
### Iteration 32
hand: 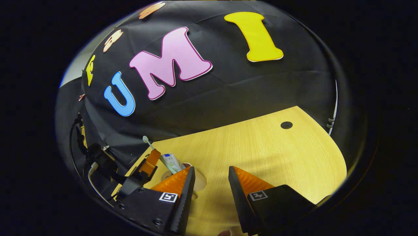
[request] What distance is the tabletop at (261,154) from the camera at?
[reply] About 29.7 cm.

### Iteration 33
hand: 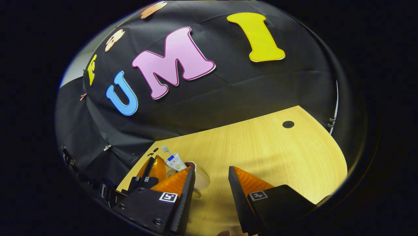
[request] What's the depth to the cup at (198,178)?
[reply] Roughly 25.3 cm from the viewpoint.
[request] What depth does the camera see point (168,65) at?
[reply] Estimated at 38.9 cm.
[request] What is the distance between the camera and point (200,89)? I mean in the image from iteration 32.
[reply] Point (200,89) sits about 44.7 cm away.
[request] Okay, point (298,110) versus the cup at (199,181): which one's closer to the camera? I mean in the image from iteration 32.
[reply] Closer: the cup at (199,181)
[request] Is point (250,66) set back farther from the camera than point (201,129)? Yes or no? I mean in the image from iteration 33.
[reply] No
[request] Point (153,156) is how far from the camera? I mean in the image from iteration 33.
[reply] Close to 64.2 cm.
